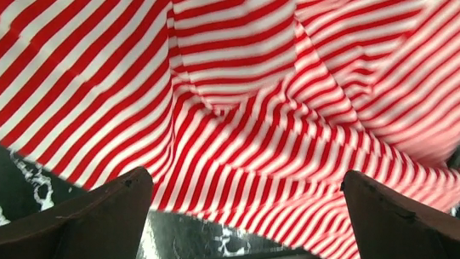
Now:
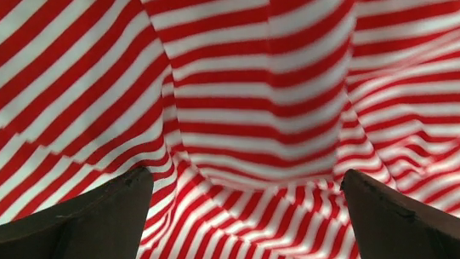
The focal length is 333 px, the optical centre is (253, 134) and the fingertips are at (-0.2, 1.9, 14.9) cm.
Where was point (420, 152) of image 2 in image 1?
[365, 73]
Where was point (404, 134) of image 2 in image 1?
[350, 58]
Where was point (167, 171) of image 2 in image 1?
[170, 98]
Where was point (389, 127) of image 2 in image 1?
[338, 53]
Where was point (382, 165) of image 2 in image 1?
[336, 85]
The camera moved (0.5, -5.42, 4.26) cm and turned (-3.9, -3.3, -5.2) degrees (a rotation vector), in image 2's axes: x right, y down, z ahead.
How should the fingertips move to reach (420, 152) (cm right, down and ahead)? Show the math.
Match in image 1: (365, 73)
Lens distortion: small
Without the rotation = (365, 73) rotated by (3.9, 3.3, 5.2) degrees = (395, 59)
Disparity in y = 59 - 152 = -93 px
Pixels from centre = 59 - 134 = -75 px
Depth = (focal length * move down - pixels from centre * move ahead) / disparity = (333 * (-5.42) - (-75) * 4.26) / (-93) = (-1804.86 - (-319.5)) / (-93) = -1485.36 / (-93) = 16.0 cm
Right of the camera = (x - centre x) * depth / focal length = (420 - 253) * 16.0 / 333 = 8.0 cm
Down from the camera = (y - centre y) * depth / focal length = (152 - 134) * 16.0 / 333 = 0.9 cm
From the fingertips = (right, down, depth) - fingertips = (8.0, 0.9, 16.0) - (-0.2, 1.9, 14.9) = (8.2, -1.0, 1.1) cm
Between the fingers? no
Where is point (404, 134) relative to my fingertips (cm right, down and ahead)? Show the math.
Match in image 1: (350, 58)
Lens distortion: small
Without the rotation = (350, 58) rotated by (3.9, 3.3, 5.2) degrees = (381, 42)
Disparity in y = 42 - 134 = -92 px
Pixels from centre = 42 - 134 = -92 px
Depth = (focal length * move down - pixels from centre * move ahead) / disparity = (333 * (-5.42) - (-92) * 4.26) / (-92) = (-1804.86 - (-391.92)) / (-92) = -1412.94 / (-92) = 15.4 cm
Right of the camera = (x - centre x) * depth / focal length = (404 - 253) * 15.4 / 333 = 7.0 cm
Down from the camera = (y - centre y) * depth / focal length = (134 - 134) * 15.4 / 333 = 0.0 cm
From the fingertips = (right, down, depth) - fingertips = (7.0, 0.0, 15.4) - (-0.2, 1.9, 14.9) = (7.2, -1.9, 0.5) cm
Between the fingers? no
